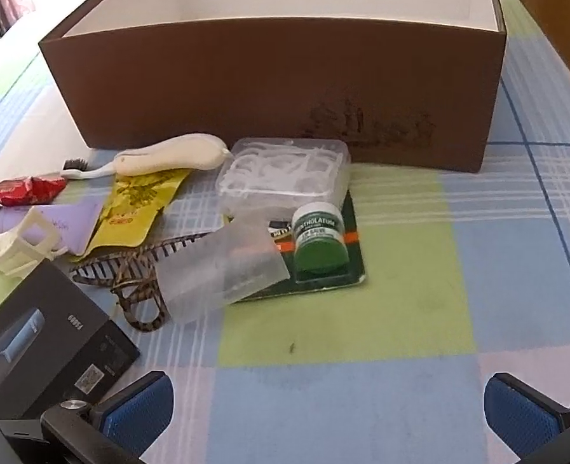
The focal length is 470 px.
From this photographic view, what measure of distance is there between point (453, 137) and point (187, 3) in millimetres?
378

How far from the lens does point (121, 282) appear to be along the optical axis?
27.8 cm

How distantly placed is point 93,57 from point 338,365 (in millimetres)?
278

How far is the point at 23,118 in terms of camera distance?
0.48 meters

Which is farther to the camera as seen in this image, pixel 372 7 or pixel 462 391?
pixel 372 7

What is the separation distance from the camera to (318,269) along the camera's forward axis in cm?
28.7

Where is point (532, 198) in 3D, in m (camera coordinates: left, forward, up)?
(-0.174, 0.304, 0.026)

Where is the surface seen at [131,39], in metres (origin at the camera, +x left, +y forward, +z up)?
(0.109, 0.302, 0.134)

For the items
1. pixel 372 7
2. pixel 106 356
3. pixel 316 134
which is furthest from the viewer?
pixel 372 7

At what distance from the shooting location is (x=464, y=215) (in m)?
0.30

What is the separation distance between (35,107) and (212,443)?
0.44 metres

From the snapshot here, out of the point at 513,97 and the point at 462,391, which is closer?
the point at 462,391

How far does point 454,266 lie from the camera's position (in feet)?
0.92

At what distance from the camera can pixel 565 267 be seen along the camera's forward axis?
0.27 metres

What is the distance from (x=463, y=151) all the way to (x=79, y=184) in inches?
12.43

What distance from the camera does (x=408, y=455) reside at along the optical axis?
8.36 inches

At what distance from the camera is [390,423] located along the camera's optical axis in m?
0.23
